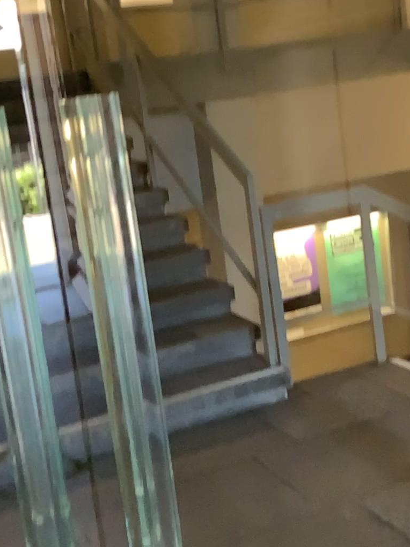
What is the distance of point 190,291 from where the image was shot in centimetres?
466

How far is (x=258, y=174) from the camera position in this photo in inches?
160

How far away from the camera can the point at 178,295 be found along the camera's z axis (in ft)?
15.2

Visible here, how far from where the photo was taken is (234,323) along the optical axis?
4.44 meters

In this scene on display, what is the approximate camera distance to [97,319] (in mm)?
1881

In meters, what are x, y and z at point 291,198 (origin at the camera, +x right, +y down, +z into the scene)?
(0.44, -0.38, 4.30)

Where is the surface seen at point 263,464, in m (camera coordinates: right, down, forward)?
(0.24, 0.77, 3.48)

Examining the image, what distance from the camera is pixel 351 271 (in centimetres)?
442

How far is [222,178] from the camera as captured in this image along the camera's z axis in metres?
4.01

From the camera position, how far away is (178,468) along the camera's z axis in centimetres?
355

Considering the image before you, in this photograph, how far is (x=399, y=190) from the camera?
4.57 meters
